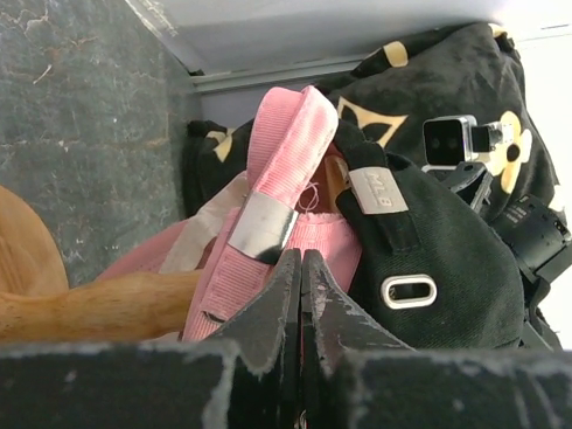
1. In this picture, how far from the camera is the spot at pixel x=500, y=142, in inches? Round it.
15
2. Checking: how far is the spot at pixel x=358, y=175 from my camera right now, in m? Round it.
0.17
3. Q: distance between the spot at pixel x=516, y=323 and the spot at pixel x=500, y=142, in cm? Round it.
25
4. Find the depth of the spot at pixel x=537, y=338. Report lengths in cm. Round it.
39
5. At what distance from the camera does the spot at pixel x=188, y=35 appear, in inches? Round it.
27
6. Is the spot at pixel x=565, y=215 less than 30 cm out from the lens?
No.
